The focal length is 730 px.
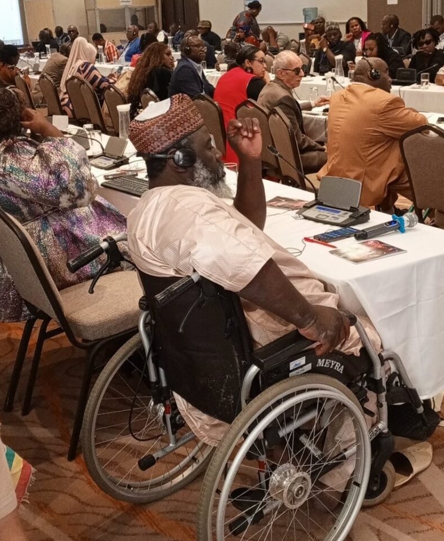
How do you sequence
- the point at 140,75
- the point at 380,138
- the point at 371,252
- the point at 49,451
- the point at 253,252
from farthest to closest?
the point at 140,75 → the point at 380,138 → the point at 49,451 → the point at 371,252 → the point at 253,252

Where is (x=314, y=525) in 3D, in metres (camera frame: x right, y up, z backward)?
(0.27, -0.73, -2.11)

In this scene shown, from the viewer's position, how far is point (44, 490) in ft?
7.80

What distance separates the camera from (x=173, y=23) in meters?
16.5

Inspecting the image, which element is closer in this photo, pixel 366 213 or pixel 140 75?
pixel 366 213

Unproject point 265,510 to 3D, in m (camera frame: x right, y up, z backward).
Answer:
(0.11, -0.62, -1.88)

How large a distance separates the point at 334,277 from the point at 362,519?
2.31 ft

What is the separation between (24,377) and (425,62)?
5698mm

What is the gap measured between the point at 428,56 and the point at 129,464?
19.9 feet

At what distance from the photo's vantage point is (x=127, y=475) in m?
2.39

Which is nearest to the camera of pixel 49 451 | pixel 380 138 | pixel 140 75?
pixel 49 451

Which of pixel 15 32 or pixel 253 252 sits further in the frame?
pixel 15 32

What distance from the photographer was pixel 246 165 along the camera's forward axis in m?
2.32

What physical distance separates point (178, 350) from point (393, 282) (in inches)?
25.5

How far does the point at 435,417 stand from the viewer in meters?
2.18

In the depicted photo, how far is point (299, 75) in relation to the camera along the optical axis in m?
4.88

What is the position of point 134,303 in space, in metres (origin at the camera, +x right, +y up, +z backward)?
(-0.30, -0.11, -2.52)

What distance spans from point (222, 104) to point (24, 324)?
2.46 metres

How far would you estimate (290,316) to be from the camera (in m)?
1.71

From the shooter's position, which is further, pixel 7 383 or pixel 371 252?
pixel 7 383

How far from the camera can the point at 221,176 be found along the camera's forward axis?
201cm

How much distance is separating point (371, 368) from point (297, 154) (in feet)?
7.28

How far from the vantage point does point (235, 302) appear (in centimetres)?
170
